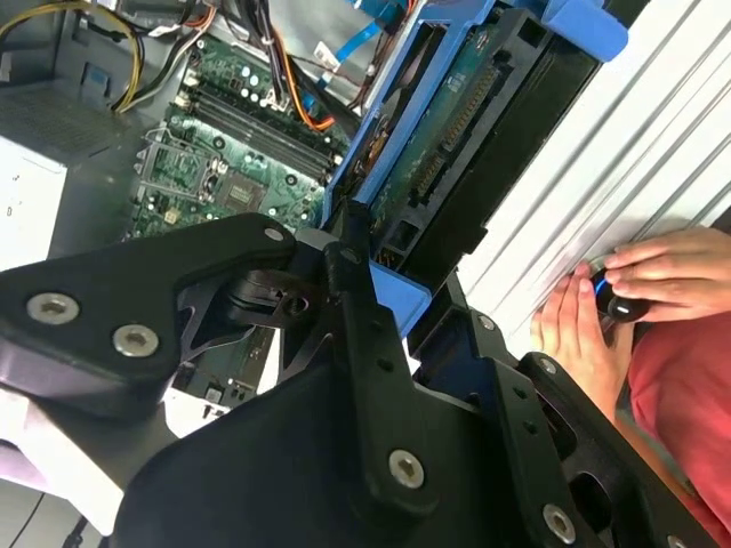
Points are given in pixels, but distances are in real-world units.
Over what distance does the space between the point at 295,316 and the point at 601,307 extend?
18.32 inches

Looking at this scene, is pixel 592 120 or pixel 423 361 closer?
pixel 423 361

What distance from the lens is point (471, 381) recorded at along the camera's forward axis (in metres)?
0.11

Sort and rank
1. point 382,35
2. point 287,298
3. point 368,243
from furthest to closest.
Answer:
point 382,35
point 368,243
point 287,298

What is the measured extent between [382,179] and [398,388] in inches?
3.48

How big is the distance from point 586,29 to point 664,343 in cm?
80.7

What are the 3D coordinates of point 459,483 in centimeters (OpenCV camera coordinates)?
(1.6, 3.6, 7.6)

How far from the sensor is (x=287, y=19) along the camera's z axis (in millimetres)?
396

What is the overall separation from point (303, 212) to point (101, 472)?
408 millimetres

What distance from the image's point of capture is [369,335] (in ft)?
0.29

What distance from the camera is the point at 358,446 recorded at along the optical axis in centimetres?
6.7

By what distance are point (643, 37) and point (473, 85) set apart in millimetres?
392

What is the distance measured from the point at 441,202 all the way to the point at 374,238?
1.00 inches

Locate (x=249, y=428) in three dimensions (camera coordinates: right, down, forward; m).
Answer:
(-0.018, 0.024, 0.070)

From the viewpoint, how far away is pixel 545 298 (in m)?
0.53

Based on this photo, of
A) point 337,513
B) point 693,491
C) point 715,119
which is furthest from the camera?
point 693,491

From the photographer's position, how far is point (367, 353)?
8.4 cm

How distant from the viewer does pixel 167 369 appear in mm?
68

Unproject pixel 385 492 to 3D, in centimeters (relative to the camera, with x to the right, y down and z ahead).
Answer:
(0.3, 3.0, 6.1)

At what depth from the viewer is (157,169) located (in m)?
0.44

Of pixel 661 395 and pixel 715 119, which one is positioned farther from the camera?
pixel 661 395

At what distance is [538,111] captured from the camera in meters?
0.11
